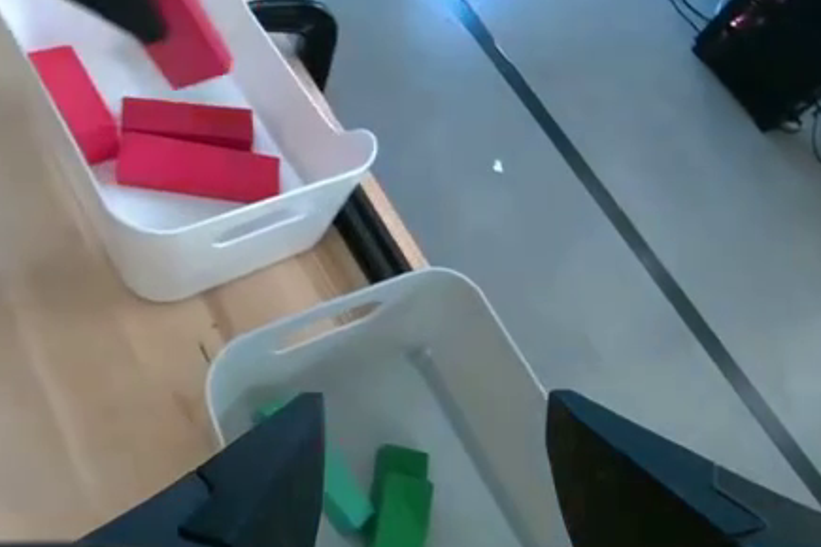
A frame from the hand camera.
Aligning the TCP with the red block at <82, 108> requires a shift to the left.
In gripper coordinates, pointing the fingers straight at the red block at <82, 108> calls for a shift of 18.1 cm left and 4.2 cm up.
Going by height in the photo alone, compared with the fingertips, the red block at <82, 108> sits higher.
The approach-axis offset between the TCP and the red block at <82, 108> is 26.0 cm.
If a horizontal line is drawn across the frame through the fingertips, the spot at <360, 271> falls above it.
